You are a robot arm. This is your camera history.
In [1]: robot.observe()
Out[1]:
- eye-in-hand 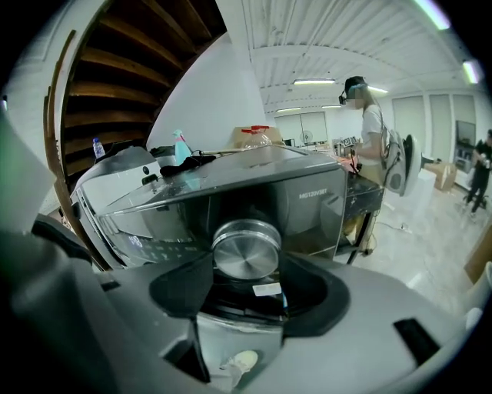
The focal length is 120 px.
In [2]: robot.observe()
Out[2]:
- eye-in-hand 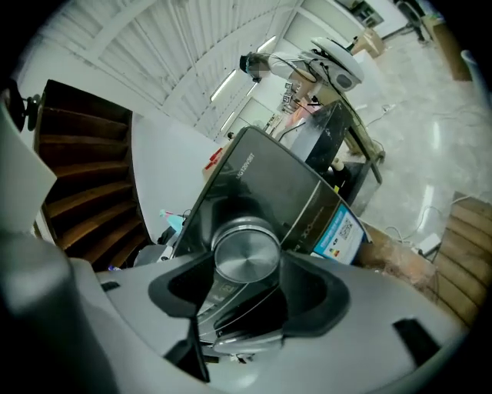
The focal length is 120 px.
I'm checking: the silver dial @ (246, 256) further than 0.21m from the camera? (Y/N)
N
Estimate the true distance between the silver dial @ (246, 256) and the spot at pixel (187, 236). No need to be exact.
0.06m
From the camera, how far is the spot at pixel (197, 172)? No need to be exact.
1.48m
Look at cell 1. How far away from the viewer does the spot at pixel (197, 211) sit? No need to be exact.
0.10m
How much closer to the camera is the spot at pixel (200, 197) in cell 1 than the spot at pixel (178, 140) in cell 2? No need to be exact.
1.26m
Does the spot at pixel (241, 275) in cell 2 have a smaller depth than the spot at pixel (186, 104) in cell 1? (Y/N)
Y
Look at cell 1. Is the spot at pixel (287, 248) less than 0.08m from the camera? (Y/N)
N
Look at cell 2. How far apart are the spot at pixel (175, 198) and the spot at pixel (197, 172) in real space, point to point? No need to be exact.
0.48m
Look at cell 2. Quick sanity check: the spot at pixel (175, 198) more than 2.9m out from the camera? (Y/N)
N
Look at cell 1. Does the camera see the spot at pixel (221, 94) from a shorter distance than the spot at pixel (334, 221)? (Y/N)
N
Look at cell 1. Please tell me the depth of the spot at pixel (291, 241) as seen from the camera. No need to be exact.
0.11m
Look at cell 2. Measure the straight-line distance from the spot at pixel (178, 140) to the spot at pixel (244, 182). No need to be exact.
1.70m
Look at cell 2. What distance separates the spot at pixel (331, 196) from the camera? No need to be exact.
0.11m
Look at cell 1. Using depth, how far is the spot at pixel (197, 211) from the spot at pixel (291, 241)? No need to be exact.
0.10m
